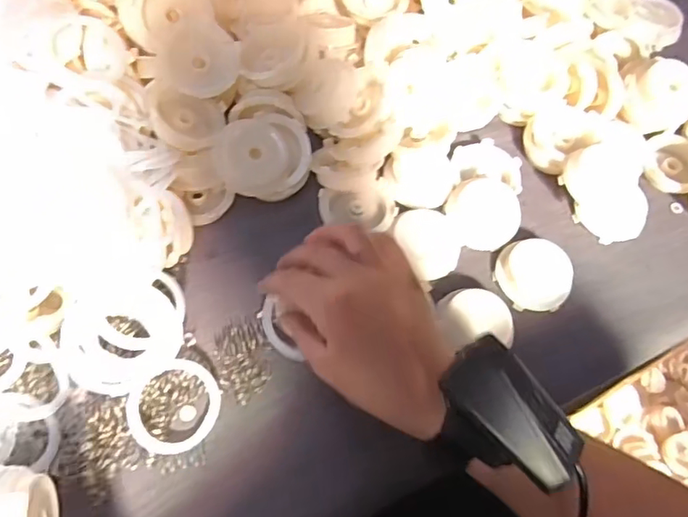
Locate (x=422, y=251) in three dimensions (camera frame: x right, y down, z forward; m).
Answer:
(0.056, -0.005, 0.388)

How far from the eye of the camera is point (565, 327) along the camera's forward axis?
0.392 meters

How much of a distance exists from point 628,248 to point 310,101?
0.268 metres

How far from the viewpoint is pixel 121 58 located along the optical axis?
1.298 feet

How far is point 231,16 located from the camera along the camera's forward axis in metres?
0.438

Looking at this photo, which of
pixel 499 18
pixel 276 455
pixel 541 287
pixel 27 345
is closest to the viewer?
pixel 27 345

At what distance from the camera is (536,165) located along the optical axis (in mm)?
435

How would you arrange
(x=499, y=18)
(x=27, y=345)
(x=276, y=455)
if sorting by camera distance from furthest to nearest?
1. (x=499, y=18)
2. (x=276, y=455)
3. (x=27, y=345)

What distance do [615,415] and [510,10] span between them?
23.20 inches

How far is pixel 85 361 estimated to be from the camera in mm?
317

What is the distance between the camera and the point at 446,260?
39.1cm

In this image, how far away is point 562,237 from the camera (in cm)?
41.7

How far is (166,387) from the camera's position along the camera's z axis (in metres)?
0.333

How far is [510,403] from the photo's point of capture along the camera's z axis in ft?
0.779

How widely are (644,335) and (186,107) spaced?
36.6 cm

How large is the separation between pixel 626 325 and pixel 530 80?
204mm

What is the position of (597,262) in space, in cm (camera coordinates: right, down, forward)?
(19.3, 0.3, 41.5)

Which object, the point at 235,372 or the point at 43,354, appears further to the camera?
the point at 235,372

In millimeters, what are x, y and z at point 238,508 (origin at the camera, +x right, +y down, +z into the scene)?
(-63, 150, 328)

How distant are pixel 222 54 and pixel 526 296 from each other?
27.4 centimetres

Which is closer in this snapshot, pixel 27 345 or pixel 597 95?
pixel 27 345

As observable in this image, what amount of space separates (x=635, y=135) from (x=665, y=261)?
0.106 metres

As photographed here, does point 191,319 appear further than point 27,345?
Yes
